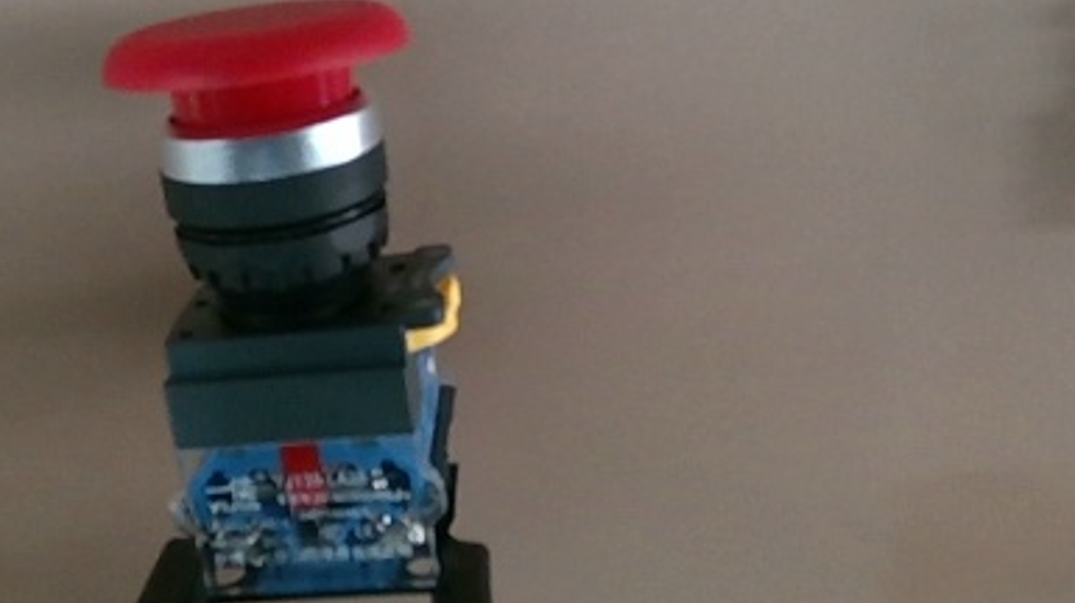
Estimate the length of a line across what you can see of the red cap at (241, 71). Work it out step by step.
Real span ≈ 4.0 cm
Edges: (125, 90), (401, 47)
Apparent span = sqrt((401 - 125)^2 + (90 - 47)^2) = 279 px
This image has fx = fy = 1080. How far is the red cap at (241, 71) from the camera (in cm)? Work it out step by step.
Distance from the camera = focal length * real span / apparent span = 1080 * 4.0 / 279 = 15.5 cm
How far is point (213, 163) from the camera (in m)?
0.15
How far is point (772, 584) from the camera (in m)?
0.42
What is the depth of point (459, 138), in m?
0.36
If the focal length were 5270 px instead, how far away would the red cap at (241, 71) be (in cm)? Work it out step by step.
Distance from the camera = focal length * real span / apparent span = 5270 * 4.0 / 279 = 75.6 cm
